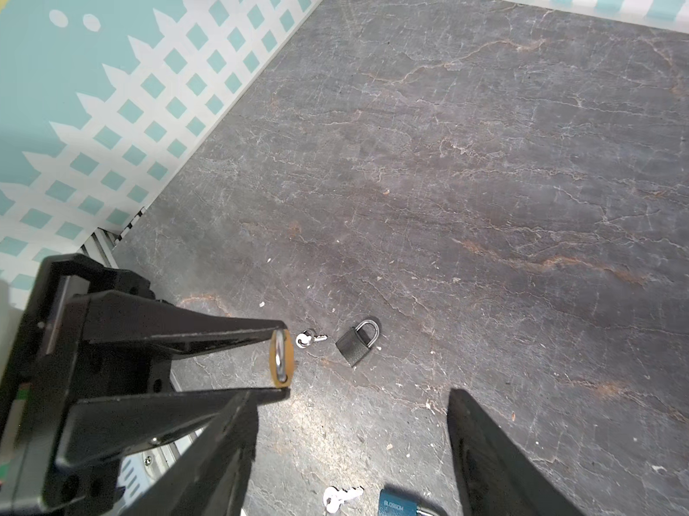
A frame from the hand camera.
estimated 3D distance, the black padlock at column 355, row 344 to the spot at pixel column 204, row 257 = 29.1 centimetres
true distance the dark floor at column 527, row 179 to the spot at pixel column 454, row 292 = 15.2 centimetres
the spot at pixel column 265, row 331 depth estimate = 14.4 centimetres
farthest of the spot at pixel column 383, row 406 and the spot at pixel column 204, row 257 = the spot at pixel column 204, row 257
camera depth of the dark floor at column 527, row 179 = 32.7 centimetres
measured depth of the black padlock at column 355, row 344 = 32.8 centimetres
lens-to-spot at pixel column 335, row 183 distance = 42.3 centimetres
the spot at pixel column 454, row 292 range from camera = 31.9 centimetres
